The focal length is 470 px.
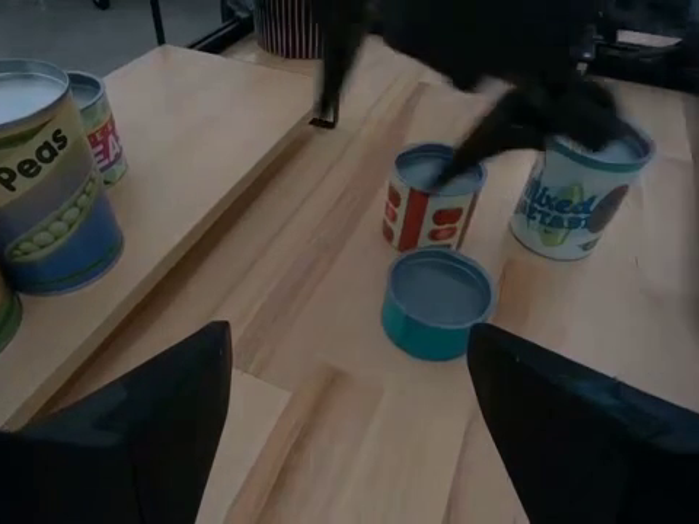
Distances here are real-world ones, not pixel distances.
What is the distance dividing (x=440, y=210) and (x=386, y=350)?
0.099m

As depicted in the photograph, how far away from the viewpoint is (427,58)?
19.0 cm

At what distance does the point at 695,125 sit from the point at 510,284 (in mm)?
357

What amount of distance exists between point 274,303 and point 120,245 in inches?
4.07

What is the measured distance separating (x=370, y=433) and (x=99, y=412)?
0.214m

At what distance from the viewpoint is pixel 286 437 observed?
25.0cm

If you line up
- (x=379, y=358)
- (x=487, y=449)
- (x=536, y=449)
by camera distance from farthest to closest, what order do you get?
(x=379, y=358), (x=487, y=449), (x=536, y=449)

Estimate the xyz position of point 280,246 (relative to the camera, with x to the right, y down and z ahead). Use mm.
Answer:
(-52, -11, 352)

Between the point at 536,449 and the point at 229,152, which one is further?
the point at 229,152

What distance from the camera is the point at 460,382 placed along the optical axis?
28.4 cm

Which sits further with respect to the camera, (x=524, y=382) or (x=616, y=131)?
(x=616, y=131)

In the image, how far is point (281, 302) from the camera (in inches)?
12.44

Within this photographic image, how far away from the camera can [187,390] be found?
7.3cm

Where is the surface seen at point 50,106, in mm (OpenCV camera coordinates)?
(-135, -70, 204)

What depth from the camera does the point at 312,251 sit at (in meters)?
0.352

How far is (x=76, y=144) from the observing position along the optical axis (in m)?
0.223

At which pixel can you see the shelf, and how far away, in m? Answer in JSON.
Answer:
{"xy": [171, 175], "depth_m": 0.332}

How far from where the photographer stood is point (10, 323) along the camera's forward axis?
0.743ft
